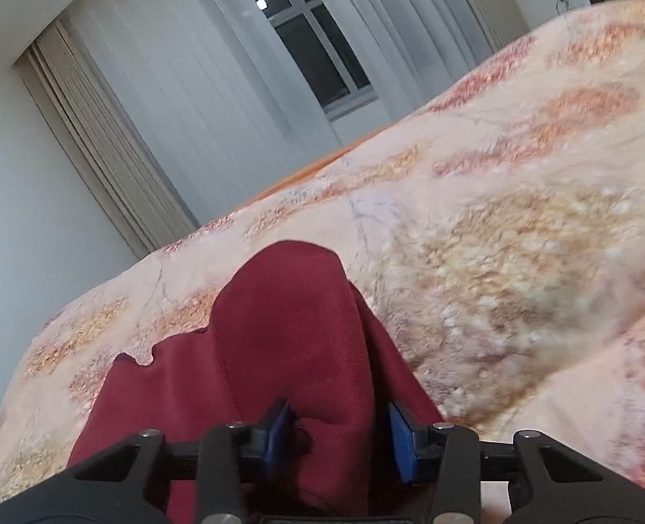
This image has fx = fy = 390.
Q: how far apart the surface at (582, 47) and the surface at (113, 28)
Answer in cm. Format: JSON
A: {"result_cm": 280.1}
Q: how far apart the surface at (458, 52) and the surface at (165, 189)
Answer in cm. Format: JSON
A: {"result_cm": 216.2}
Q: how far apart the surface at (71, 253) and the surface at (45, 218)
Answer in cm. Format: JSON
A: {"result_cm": 28.2}
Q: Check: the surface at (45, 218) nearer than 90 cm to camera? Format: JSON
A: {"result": false}
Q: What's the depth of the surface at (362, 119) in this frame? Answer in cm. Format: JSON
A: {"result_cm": 246.9}
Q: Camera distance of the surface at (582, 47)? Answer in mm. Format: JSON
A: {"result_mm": 448}
